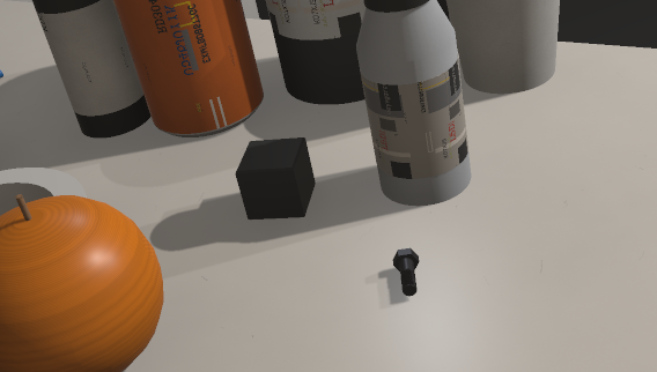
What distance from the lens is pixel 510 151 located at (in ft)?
1.49

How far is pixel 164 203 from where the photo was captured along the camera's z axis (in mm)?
472

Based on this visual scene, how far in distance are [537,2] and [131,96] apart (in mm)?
231

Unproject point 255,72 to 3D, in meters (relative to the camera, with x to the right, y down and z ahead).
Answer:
(-0.041, -0.064, 0.529)

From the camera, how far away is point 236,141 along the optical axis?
513mm

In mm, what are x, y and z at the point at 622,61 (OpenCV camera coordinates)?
(159, -67, 510)

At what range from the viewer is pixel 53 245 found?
331 mm

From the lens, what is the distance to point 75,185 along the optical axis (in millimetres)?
455

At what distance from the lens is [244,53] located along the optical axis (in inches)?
20.28

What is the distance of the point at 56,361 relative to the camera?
0.33 meters

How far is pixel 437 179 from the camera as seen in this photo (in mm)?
423

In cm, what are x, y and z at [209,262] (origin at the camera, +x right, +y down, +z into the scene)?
(-5.4, 3.5, 42.3)

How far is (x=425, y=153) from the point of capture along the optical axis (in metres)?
0.41
